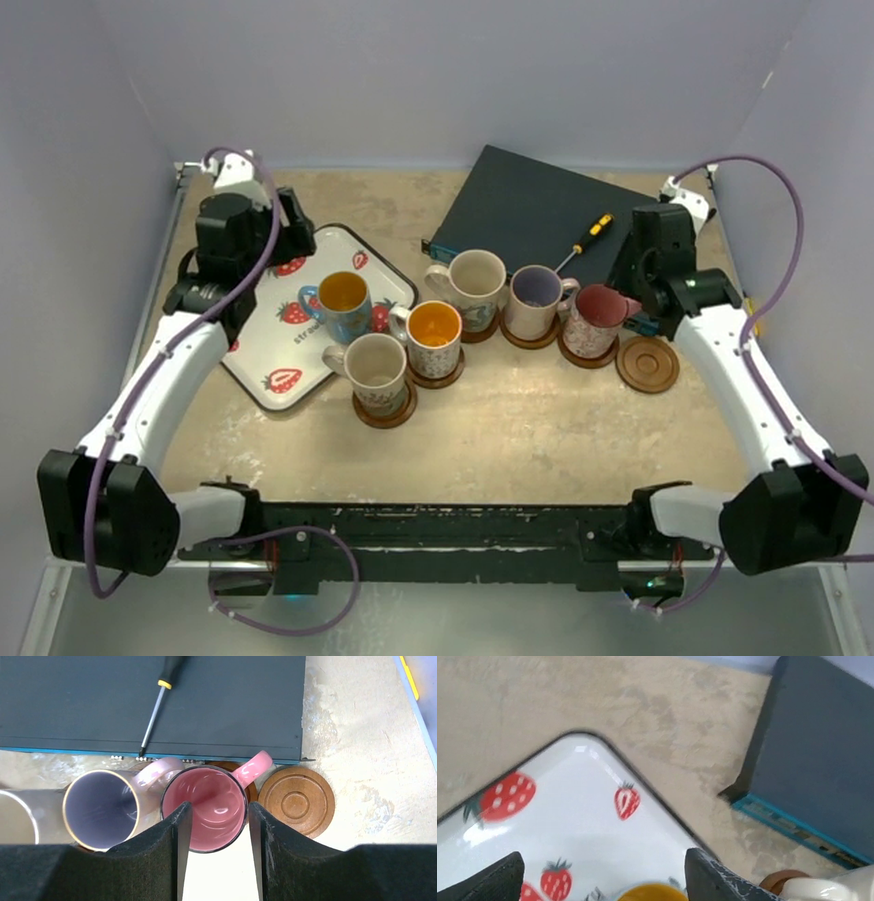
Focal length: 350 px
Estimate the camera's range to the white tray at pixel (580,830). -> Roughly 0.39m from the viewpoint.
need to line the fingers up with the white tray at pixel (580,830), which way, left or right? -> I'd say left.
